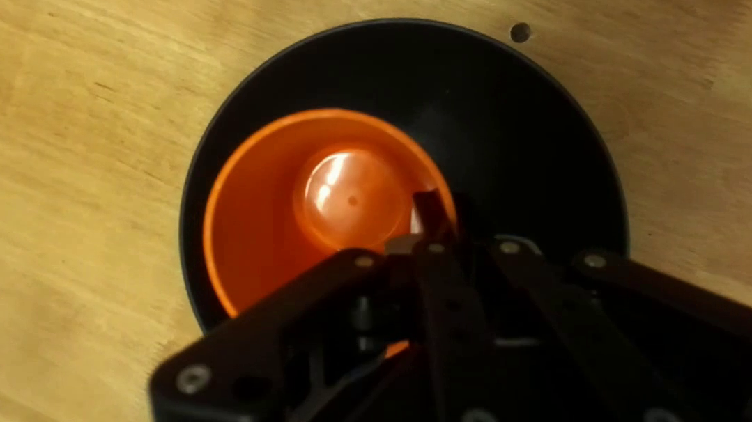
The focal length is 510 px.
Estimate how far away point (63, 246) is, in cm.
28.8
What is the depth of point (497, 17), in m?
0.246
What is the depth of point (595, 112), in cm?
24.5
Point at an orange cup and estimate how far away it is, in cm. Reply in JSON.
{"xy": [318, 182], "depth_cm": 22.9}
